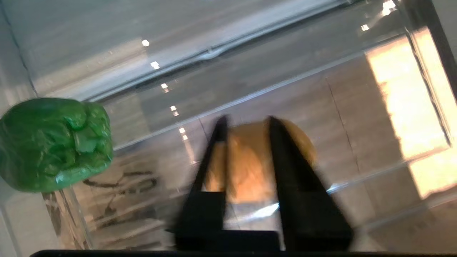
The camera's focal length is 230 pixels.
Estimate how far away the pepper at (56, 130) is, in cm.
17.1
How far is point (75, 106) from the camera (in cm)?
17.7
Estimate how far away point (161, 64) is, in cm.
24.9
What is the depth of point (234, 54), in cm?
28.1
